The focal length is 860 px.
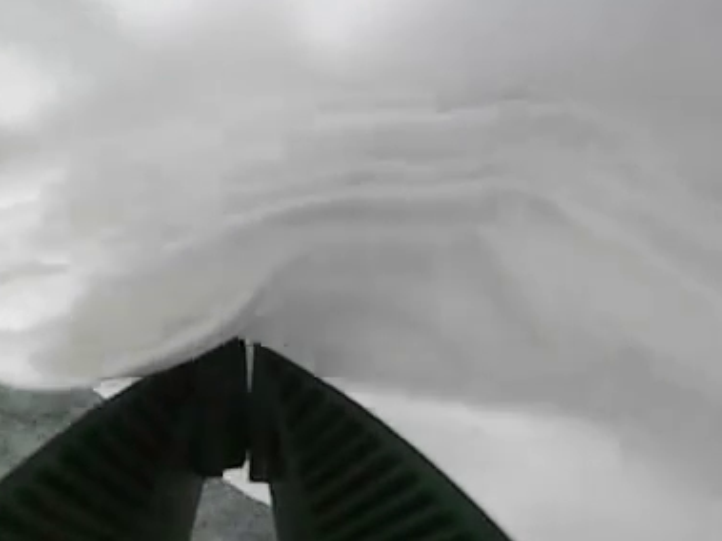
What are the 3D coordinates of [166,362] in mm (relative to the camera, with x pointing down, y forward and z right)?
(14, 131, -30)

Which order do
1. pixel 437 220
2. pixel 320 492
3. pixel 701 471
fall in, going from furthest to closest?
pixel 701 471 → pixel 437 220 → pixel 320 492

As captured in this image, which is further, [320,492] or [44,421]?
[44,421]

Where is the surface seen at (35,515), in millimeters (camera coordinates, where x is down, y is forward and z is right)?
(26, 91, -35)

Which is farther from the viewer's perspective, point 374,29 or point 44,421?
point 44,421

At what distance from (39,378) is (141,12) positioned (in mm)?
61

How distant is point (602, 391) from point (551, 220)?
1.22 inches

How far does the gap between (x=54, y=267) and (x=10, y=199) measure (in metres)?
0.01

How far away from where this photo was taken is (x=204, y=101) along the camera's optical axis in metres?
0.11

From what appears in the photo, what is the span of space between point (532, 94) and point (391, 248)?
0.03 metres

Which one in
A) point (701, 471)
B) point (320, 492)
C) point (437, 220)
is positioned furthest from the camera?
point (701, 471)

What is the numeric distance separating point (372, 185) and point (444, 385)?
38mm

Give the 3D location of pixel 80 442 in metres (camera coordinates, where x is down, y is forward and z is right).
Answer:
(0.021, 0.103, -0.034)

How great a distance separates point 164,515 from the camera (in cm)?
9.8

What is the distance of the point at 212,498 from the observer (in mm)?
163

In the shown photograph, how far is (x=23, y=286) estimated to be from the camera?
125mm

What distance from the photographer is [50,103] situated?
11.1 centimetres

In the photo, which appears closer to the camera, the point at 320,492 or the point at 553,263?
the point at 320,492

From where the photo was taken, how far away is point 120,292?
125 mm

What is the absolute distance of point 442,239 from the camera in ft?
0.40

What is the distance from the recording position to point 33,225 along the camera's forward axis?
120mm

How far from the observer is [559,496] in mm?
146
